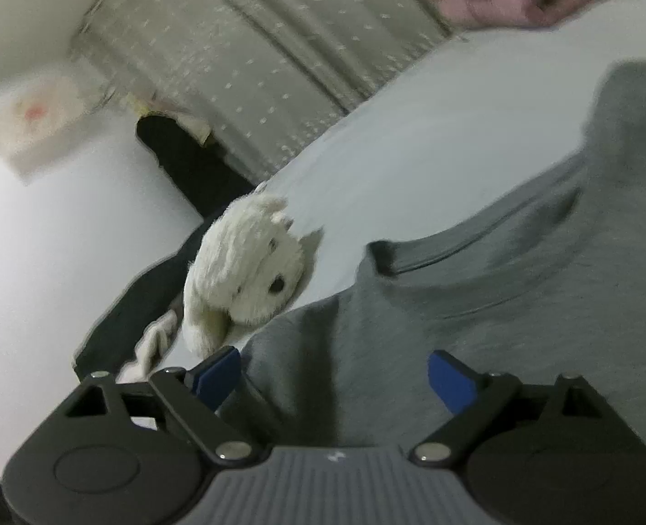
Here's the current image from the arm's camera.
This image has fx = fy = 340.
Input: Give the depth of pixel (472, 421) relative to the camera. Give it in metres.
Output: 0.062
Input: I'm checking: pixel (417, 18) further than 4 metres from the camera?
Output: No
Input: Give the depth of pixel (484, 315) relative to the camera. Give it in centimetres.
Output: 14.7
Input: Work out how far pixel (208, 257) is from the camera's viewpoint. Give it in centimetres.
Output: 35.5
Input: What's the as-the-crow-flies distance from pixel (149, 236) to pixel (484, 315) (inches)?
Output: 79.4
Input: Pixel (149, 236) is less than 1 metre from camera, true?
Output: No
